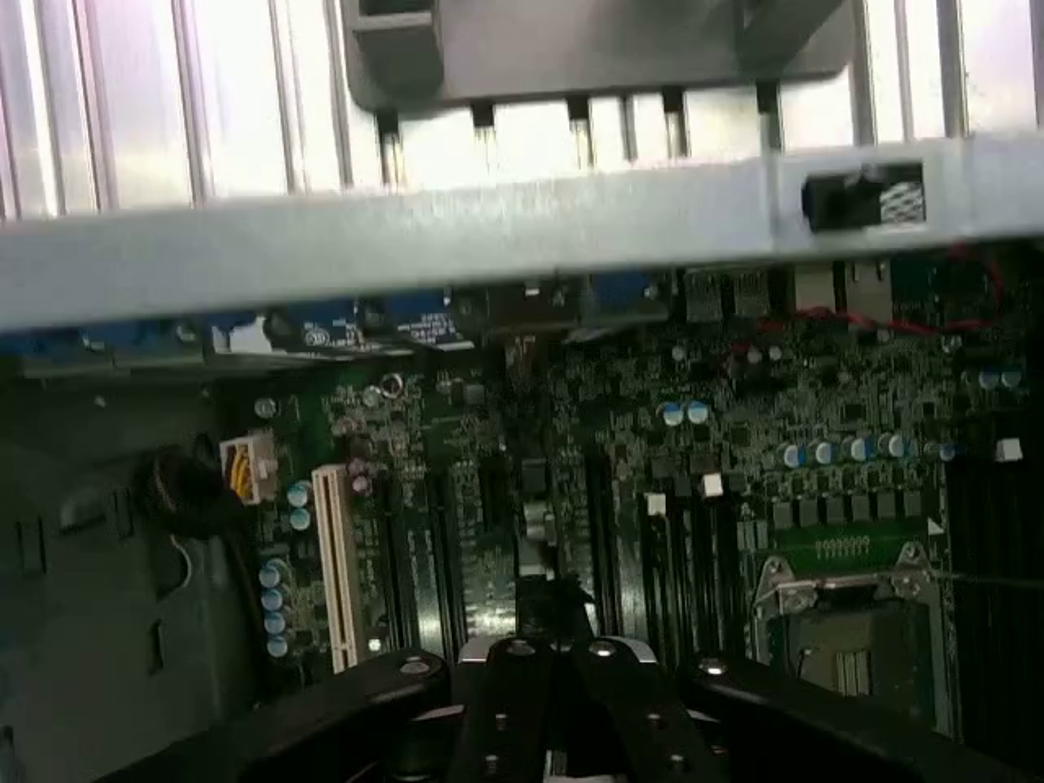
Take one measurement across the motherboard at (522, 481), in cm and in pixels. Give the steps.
Actual size ≈ 27.5 cm
Edge pixels: (226, 472), (950, 494)
Size in the image = √((950 - 226)² + (494 - 472)²) = 724 px
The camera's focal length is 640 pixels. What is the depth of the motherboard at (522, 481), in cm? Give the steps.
Distance = focal length · actual size / size in the image = 640 · 27.5 / 724 = 24.3 cm
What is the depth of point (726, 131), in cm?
26.9
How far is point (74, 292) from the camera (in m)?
0.098
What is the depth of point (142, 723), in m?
0.183
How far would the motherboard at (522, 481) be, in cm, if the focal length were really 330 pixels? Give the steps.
Distance = focal length · actual size / size in the image = 330 · 27.5 / 724 = 12.5 cm
